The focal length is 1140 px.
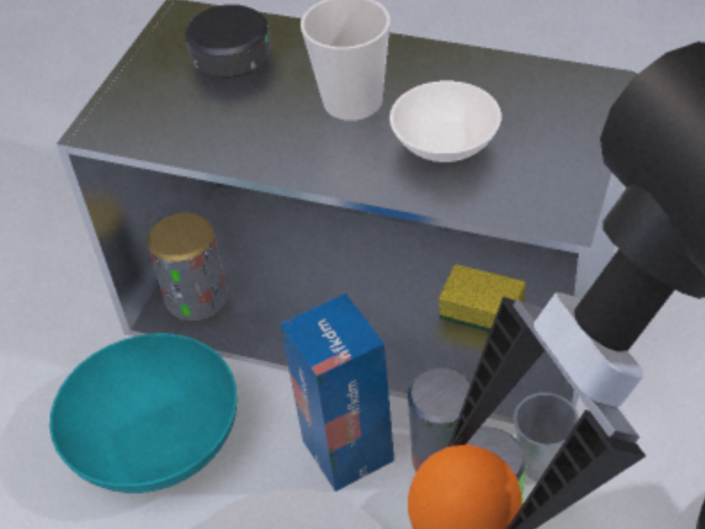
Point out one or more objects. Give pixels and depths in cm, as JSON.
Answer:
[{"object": "bowl", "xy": [145, 412], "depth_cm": 125.8}, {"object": "sponge", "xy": [476, 296], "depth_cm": 127.7}, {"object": "cup", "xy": [348, 68], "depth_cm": 106.3}]

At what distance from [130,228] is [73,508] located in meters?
0.31

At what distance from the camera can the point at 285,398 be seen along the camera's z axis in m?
1.26

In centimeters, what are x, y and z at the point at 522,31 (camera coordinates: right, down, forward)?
(25.2, -34.5, 168.2)

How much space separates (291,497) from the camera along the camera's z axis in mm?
1149

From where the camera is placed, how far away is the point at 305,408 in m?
1.13

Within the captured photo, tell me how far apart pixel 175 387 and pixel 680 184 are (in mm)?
763

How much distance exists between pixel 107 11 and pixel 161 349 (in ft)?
2.39

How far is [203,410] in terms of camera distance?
4.090 ft

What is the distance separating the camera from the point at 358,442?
1135 millimetres

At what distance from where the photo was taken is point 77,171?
1154 mm

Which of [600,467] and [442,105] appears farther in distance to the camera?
[442,105]

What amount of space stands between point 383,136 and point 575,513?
0.42 meters

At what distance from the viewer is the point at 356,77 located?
107.3 cm

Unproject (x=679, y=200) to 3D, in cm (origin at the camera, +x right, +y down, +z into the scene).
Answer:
(18.4, -3.6, 63.4)

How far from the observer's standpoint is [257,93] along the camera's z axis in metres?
1.16
